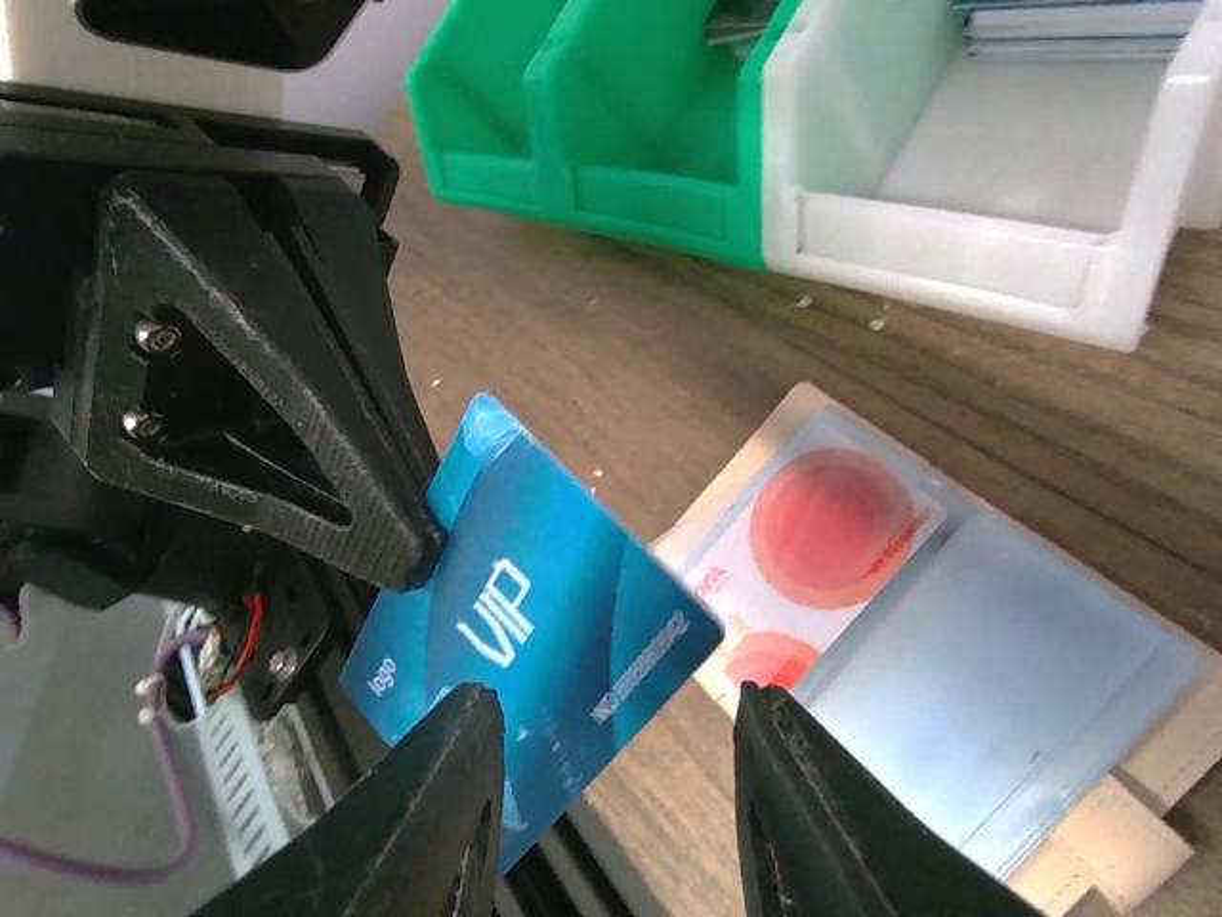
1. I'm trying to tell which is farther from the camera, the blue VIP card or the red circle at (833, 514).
The red circle.
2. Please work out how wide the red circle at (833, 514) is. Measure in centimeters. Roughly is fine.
5 centimeters.
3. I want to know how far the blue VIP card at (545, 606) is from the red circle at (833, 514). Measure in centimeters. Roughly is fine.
15 centimeters.
